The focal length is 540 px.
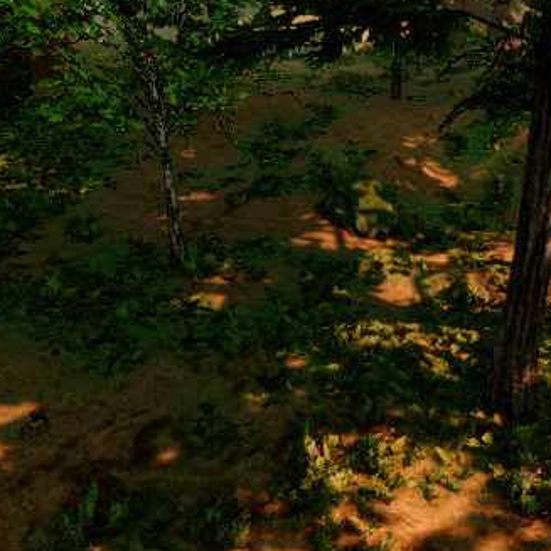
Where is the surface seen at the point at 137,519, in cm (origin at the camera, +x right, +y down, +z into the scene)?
(-133, 243, 565)

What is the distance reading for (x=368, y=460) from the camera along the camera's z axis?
6.00 meters

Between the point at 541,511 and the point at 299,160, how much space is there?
37.3 ft

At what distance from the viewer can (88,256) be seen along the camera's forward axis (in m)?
11.3

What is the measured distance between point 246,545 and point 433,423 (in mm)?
2777

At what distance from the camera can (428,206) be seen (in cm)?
1329

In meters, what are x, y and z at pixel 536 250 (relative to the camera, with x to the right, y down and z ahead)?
(2.93, -0.28, 5.71)

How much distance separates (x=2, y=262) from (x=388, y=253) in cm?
758

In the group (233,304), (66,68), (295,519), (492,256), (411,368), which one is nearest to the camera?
(295,519)

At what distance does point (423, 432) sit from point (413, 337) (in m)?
1.97

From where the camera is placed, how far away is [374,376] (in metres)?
7.46

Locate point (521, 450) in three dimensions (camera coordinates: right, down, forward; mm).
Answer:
(2891, 2036, 6073)

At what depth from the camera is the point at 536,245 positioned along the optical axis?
5.69m

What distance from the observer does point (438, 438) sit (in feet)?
20.9

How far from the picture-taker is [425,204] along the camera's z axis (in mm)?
13319

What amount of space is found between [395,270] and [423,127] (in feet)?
26.7

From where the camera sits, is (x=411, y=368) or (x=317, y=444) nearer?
(x=317, y=444)

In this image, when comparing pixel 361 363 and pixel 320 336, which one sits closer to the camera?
pixel 361 363

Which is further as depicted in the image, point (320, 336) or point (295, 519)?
point (320, 336)

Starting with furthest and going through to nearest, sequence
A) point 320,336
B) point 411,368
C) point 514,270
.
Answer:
point 320,336 → point 411,368 → point 514,270

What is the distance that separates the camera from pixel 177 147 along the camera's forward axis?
679 inches

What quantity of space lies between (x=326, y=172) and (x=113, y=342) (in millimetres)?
7330

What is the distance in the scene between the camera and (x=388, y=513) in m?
5.50
